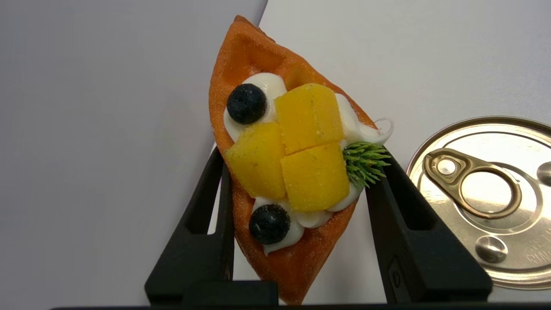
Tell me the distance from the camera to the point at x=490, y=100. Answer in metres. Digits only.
0.150

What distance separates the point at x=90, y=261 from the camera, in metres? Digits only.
0.153

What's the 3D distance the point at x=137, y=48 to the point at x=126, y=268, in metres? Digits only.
0.134

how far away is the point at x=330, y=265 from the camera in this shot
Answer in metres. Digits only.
0.156

